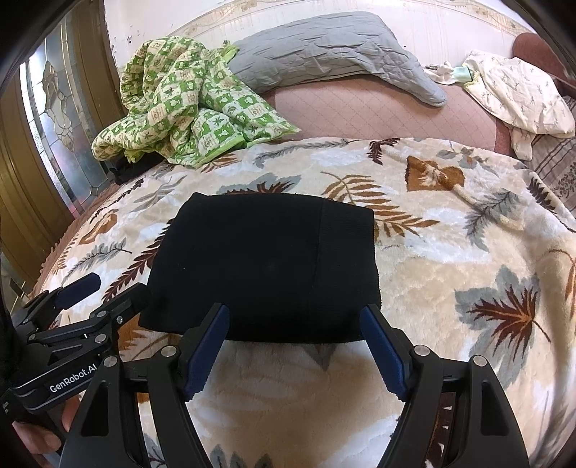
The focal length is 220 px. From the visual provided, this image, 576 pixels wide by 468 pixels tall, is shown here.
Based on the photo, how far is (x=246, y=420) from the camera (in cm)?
13.0

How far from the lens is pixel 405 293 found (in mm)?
191

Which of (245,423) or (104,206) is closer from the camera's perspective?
(245,423)

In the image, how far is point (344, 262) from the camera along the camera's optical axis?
0.175m

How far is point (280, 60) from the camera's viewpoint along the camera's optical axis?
0.398 metres

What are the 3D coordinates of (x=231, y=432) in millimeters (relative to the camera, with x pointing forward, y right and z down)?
(122, -48, 142)

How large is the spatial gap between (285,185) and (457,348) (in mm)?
323

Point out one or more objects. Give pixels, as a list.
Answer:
- glass door [54, 126]

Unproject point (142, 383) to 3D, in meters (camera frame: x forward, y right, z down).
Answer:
(0.060, -0.059, 0.053)

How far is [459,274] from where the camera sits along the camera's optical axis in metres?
0.189

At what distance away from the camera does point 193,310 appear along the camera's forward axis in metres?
0.164

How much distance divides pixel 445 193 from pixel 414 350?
313 mm

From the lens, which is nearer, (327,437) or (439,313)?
(327,437)

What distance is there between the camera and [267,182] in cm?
36.8

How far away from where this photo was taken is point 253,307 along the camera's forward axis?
0.163 meters

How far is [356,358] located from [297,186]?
26.8 cm

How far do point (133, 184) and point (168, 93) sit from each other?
0.305 meters

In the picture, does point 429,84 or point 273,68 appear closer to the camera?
point 429,84
